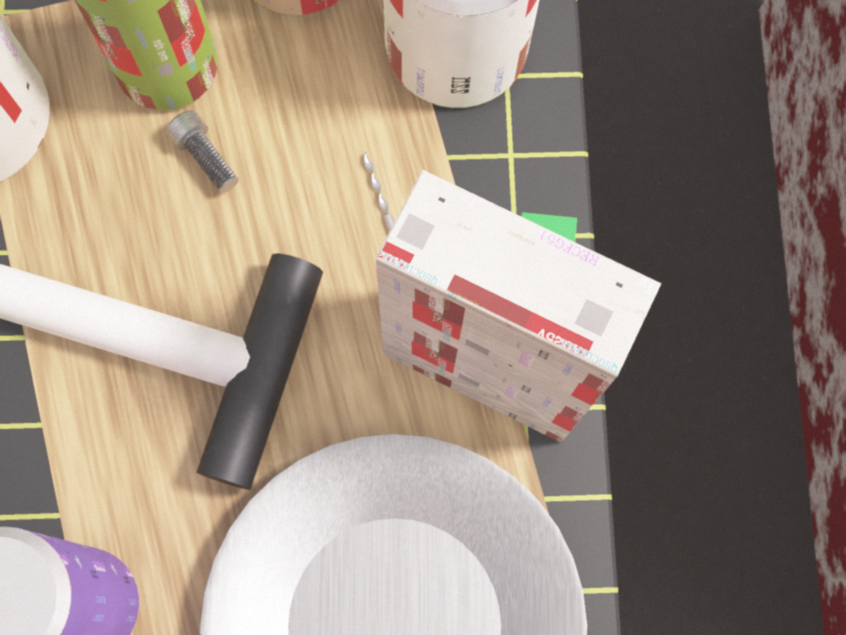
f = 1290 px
1. Which of the hammer at (190, 349) and the box at (504, 307) is at the greater distance from the camera?
I'd go with the hammer.
2. the depth at the bolt at (201, 148)?
That's 63.8cm.
3. How far off is pixel (369, 506) from whoever took this picture?
Around 60.5cm.
4. Estimate depth: pixel (413, 289).
The camera is 47.9cm from pixel (413, 289).
